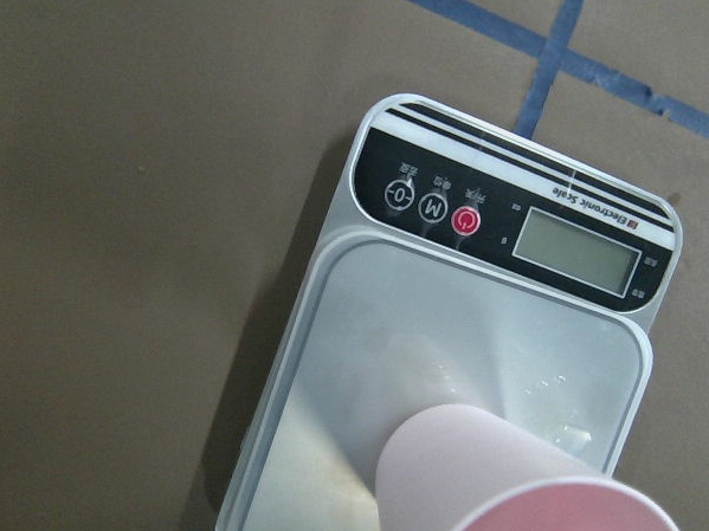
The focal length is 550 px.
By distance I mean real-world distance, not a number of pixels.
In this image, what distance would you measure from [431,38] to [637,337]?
0.495 feet

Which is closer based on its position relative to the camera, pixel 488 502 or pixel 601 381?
pixel 488 502

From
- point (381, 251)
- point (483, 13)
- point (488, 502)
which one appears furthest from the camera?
point (483, 13)

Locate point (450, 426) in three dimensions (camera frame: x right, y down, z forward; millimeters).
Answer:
(34, 57, 195)

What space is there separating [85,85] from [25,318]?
0.315 ft

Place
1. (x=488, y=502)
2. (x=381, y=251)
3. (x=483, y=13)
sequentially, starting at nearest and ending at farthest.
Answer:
(x=488, y=502)
(x=381, y=251)
(x=483, y=13)

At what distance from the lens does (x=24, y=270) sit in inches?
8.60

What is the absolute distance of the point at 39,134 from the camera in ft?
0.703

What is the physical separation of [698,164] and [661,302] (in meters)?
0.070

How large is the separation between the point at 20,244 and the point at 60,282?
2.1 centimetres

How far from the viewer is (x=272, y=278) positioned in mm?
233

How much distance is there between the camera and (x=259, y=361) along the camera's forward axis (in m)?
0.236

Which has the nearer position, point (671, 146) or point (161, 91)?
point (161, 91)

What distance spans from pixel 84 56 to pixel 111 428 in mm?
151

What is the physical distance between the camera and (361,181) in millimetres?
217

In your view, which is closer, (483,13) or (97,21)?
(97,21)

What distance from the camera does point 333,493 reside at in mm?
213

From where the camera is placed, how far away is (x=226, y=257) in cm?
23.0

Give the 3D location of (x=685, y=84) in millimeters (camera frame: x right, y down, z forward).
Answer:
(151, -83, 253)

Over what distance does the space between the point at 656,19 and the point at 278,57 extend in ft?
0.554

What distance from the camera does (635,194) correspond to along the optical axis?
0.767 feet

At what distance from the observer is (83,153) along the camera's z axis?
0.217m

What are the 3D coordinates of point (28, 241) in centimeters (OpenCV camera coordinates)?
(-12.9, -0.9, 21.8)
